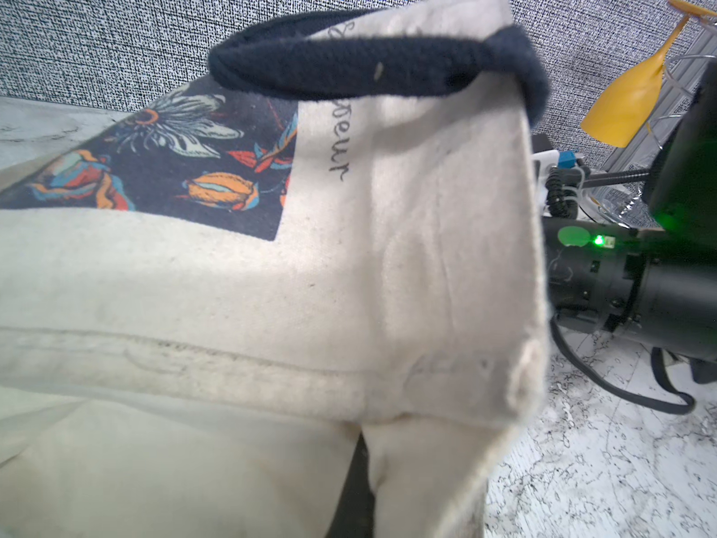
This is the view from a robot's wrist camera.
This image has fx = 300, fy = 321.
* **the surface at <644, 37>–the surface at <233, 196> distance:** 802 millimetres
* **the surface at <644, 37> range from camera:** 536 millimetres
* **the surface at <128, 239> z distance from camera:** 96 millimetres
* **camera depth of the surface at <222, 338>:** 90 millimetres
* **distant one of the surface at <210, 310>, the surface at <233, 196>:** The surface at <233, 196>
